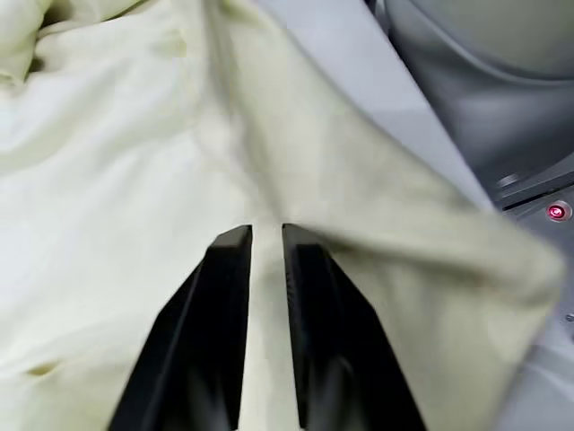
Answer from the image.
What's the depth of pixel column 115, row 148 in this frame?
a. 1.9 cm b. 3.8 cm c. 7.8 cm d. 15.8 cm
d. 15.8 cm
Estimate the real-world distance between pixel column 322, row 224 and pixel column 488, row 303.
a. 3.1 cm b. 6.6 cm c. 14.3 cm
b. 6.6 cm
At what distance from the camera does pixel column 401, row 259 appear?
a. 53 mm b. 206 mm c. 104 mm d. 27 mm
c. 104 mm
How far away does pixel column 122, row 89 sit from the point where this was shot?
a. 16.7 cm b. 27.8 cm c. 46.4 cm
a. 16.7 cm
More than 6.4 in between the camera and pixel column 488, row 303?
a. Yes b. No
b. No
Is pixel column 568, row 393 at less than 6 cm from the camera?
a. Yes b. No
b. No
